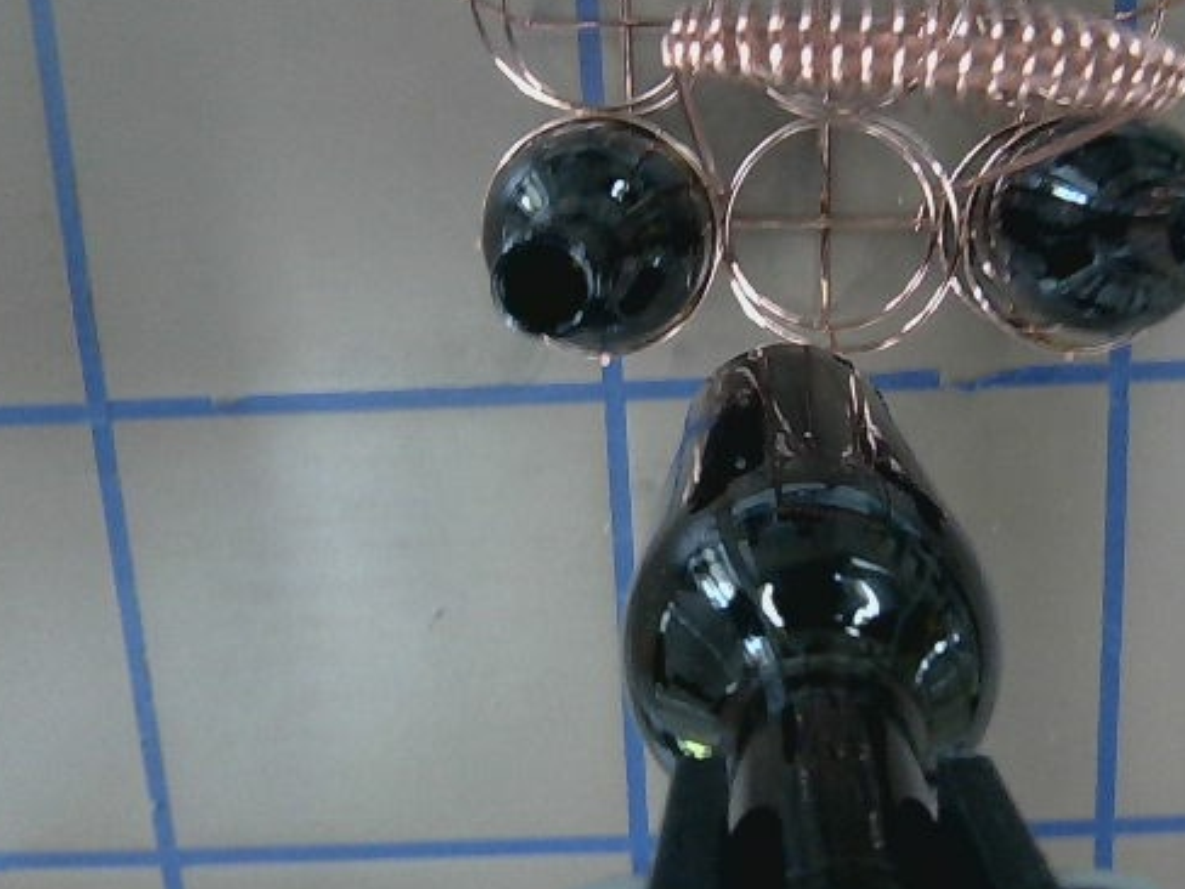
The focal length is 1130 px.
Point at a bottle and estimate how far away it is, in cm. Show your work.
Location: (1091, 241)
Endpoints: (1084, 145), (1159, 319)
Size in the image = sqrt((1159 - 1084)^2 + (319 - 145)^2) = 189 px
True size ≈ 5.8 cm
Distance from the camera = focal length * true size / size in the image = 1130 * 5.8 / 189 = 34.7 cm
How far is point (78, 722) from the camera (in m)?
0.568
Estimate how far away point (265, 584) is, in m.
0.552
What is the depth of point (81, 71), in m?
0.502
